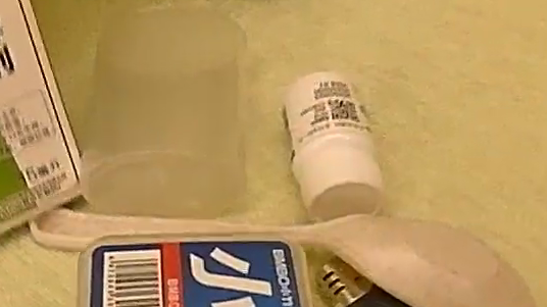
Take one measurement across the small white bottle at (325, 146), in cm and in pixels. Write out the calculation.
True size ≈ 2.4 cm
Opposite edges: (292, 154), (372, 136)
Apparent size = √((372 - 292)² + (154 - 136)²) = 82 px
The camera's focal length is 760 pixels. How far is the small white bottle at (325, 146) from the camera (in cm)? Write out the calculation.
Distance from the camera = focal length × true size / apparent size = 760 × 2.4 / 82 = 22.2 cm
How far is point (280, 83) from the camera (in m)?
0.25
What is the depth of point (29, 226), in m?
0.22
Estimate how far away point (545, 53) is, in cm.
26.0
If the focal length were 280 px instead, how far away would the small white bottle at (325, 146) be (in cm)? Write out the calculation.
Distance from the camera = focal length × true size / apparent size = 280 × 2.4 / 82 = 8.2 cm
